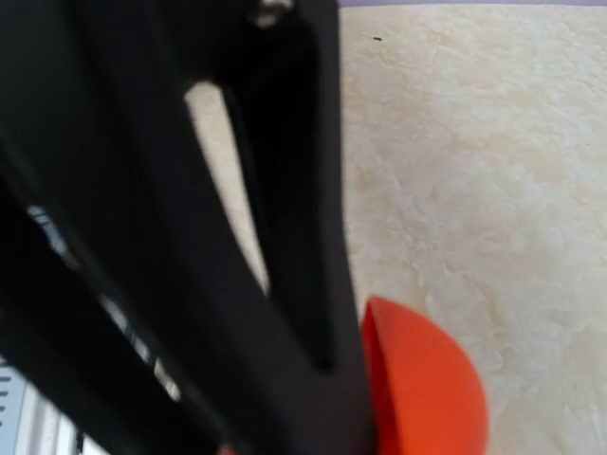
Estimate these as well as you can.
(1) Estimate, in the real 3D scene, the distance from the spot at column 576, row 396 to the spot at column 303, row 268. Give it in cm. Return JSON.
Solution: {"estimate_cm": 30.0}
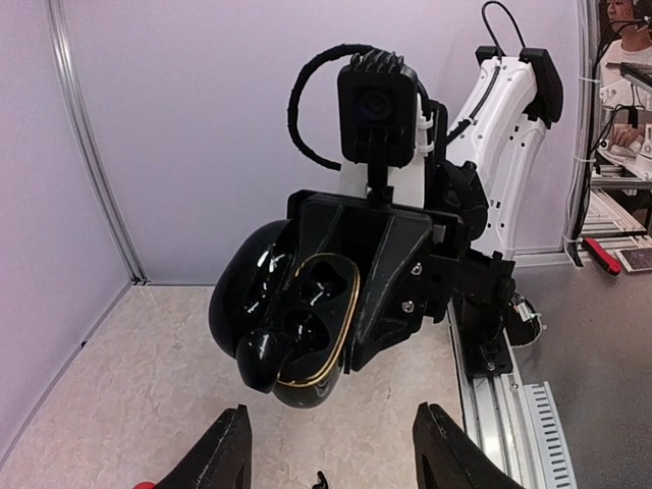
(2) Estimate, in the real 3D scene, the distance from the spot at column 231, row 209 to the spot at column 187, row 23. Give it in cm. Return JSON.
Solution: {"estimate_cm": 38.5}
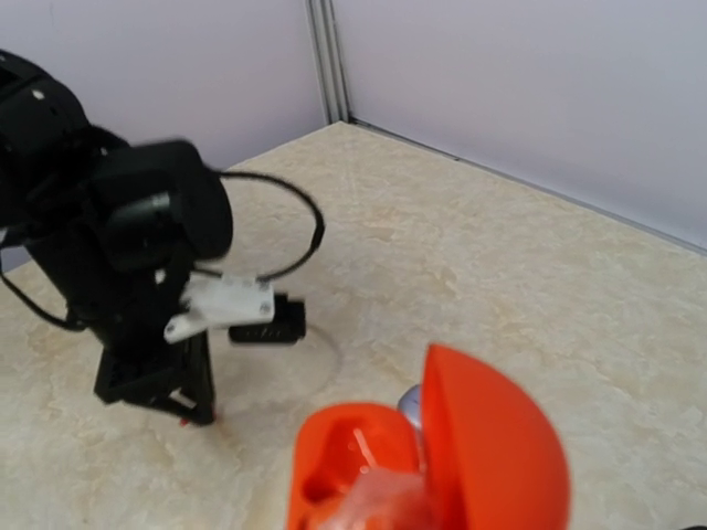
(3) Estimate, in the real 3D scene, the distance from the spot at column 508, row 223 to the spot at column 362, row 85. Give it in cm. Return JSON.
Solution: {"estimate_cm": 43.2}
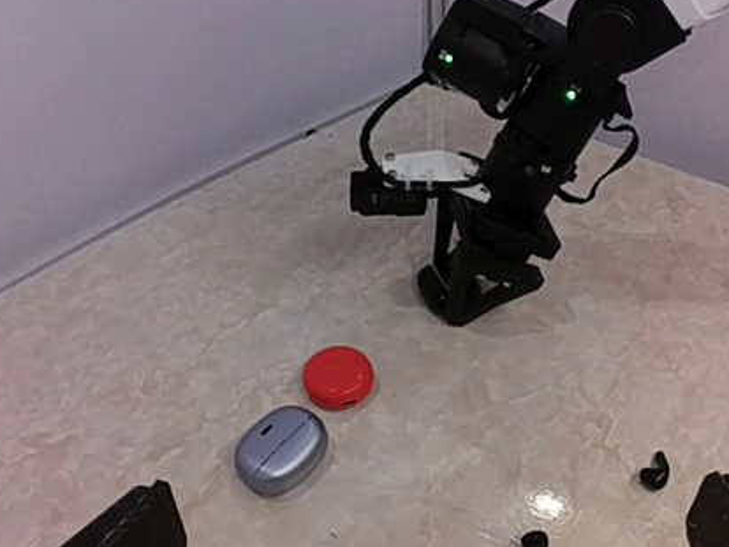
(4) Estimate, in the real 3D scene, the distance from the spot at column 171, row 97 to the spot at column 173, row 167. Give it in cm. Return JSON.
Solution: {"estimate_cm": 8.2}
